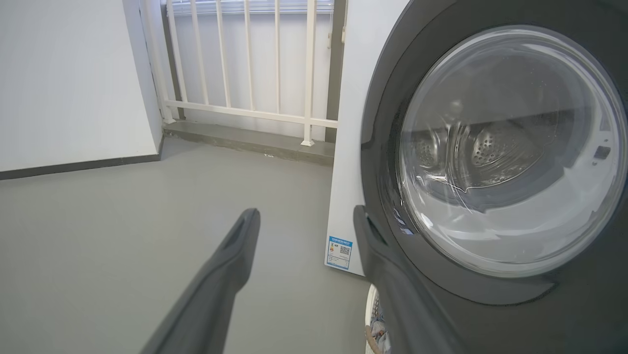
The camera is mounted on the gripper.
How far does the white railing at (249,73) lie from the point of view of this shot? No need to be exact.
Answer:
134 centimetres.
How far is the white railing at (249,73) away from the blue sticker at (340,251)? No need to be exact.
Answer:
110 centimetres.
How much distance separates the camera from the blue sticker at (340,251)? No need to be exact.
Answer:
65 centimetres.
